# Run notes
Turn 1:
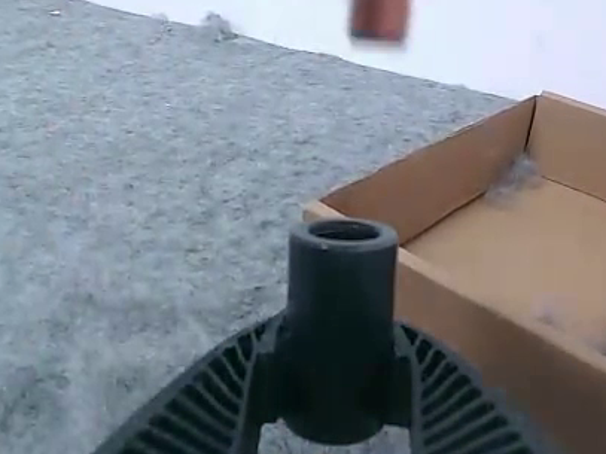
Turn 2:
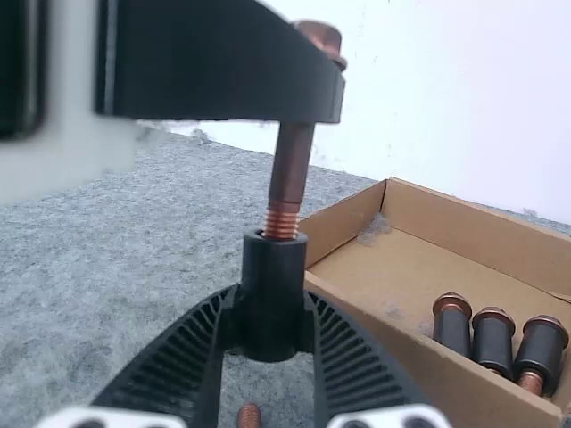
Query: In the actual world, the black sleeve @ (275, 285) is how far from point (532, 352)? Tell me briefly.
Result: Straight line: 16 centimeters.
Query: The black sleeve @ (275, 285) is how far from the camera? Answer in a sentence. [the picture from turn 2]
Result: The depth is 11 centimeters.
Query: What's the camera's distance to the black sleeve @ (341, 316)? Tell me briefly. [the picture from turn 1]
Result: Maybe 11 centimeters.
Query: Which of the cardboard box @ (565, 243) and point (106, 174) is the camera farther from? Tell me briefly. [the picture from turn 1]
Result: point (106, 174)
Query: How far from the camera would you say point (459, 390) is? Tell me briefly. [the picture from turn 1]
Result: Roughly 10 centimeters.
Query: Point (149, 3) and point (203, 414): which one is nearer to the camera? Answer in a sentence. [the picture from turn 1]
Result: I'd say point (203, 414).
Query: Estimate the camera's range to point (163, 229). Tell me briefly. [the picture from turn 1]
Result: Close to 28 centimeters.
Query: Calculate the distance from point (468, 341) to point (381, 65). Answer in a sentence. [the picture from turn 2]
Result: It's about 31 centimeters.
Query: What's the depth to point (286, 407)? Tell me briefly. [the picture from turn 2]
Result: 18 centimeters or so.
